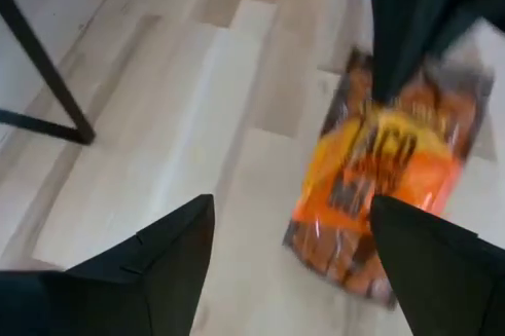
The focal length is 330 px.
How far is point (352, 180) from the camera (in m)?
0.178
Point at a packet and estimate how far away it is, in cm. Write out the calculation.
Pixel: (393, 147)
Edges: (337, 284), (426, 62)
Apparent span = √((426 − 337)² + (284 − 62)²) = 239 px
True span ≈ 12.4 cm
Depth = focal length × true span ÷ apparent span = 330 × 12.4 ÷ 239 = 17.1 cm
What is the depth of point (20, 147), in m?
0.251
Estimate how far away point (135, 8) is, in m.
0.338
